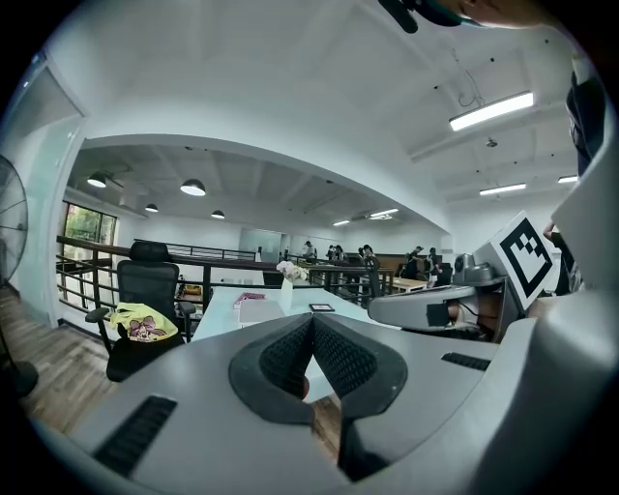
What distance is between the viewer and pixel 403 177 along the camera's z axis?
8.567 ft

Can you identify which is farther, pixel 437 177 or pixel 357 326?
pixel 437 177

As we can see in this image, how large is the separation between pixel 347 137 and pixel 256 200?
4.651 m

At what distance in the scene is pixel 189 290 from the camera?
4.132 metres

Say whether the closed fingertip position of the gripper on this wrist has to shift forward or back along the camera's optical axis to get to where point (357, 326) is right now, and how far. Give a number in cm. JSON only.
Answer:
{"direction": "back", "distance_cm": 2.6}

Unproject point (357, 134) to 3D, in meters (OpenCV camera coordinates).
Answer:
(0.817, -1.899, 2.088)

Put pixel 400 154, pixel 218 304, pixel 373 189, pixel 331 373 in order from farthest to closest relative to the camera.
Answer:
pixel 400 154 → pixel 373 189 → pixel 218 304 → pixel 331 373

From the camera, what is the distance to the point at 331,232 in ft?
21.719

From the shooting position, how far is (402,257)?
491.1 centimetres

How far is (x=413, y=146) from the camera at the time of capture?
2589mm

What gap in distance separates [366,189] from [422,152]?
2.217 metres

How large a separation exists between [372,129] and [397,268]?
14.954ft

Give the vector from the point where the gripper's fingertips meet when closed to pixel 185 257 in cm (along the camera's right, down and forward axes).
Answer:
(-113.5, 6.1, 97.1)

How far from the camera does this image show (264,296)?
987mm

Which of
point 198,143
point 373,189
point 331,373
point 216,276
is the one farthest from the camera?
point 216,276

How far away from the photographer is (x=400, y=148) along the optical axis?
2684 millimetres

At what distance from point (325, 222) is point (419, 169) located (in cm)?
415.3

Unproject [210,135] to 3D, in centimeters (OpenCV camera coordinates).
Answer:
(-102.1, -112.5, 111.2)

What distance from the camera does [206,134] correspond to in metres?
1.091

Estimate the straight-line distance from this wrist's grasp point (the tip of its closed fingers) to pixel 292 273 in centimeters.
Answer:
75.5

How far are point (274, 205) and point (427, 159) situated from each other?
5541 mm

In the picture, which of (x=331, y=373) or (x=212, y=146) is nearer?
(x=331, y=373)

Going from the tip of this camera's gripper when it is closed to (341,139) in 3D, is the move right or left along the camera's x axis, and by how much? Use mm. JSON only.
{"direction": "right", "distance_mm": 481}

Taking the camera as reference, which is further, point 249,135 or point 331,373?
point 249,135

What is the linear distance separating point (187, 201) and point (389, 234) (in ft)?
26.682

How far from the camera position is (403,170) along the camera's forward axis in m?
2.654

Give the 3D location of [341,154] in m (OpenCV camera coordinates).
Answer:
(0.459, -1.303, 1.863)
